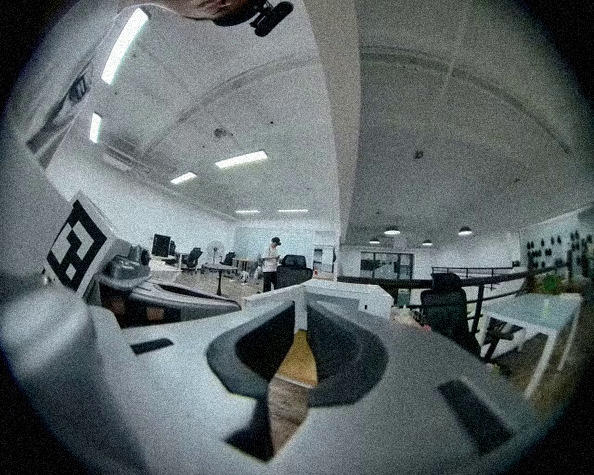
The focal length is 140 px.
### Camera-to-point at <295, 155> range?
2.72 metres

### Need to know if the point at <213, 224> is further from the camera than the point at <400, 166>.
Yes

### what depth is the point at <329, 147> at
2.42 metres

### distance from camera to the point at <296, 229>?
5.14 metres

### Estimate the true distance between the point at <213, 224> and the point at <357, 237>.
5.29 metres

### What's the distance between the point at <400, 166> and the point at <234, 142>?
3.24 metres

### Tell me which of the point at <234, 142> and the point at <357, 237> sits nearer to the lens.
The point at <234, 142>

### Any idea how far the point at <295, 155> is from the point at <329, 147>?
0.73 metres

